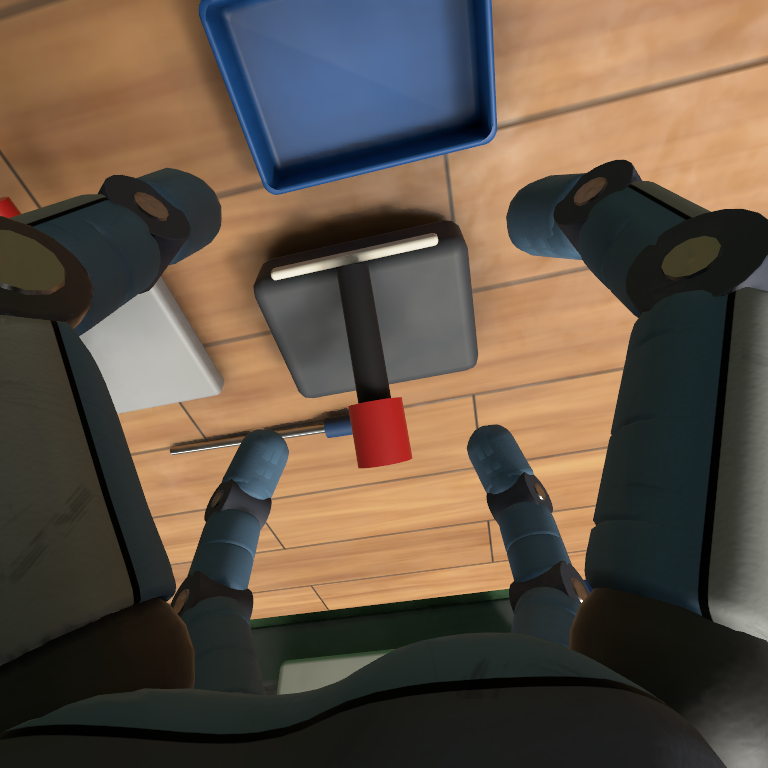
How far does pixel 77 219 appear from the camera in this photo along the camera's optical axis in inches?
2.70

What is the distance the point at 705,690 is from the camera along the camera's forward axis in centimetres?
3.7

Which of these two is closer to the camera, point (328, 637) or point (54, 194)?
point (54, 194)

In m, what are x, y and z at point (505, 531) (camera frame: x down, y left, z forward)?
(0.048, -0.039, 0.143)

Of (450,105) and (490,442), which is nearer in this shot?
(490,442)

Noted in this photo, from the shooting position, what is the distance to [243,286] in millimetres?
367

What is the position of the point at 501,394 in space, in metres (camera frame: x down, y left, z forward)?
(0.011, -0.121, 0.453)

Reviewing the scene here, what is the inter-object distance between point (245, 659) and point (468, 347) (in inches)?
11.22

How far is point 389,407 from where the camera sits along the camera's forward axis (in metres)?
0.271

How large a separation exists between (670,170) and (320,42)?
0.835 ft

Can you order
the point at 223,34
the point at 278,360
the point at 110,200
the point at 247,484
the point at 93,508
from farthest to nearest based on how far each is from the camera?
the point at 278,360 > the point at 223,34 > the point at 247,484 > the point at 110,200 > the point at 93,508

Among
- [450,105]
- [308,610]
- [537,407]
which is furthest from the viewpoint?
[308,610]

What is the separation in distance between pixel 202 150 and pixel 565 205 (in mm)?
291

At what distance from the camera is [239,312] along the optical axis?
383 millimetres

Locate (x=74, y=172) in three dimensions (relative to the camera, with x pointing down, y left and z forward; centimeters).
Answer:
(-14.8, 21.6, 30.7)

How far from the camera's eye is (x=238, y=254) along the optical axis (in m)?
0.349

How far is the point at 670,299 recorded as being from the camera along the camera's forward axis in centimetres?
5.8

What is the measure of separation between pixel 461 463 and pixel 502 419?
8.2 centimetres

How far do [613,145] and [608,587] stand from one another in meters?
0.345

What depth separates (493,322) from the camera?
0.396 metres

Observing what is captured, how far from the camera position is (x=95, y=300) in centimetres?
6.7

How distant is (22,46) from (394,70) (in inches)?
8.75

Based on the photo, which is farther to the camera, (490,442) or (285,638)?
(285,638)
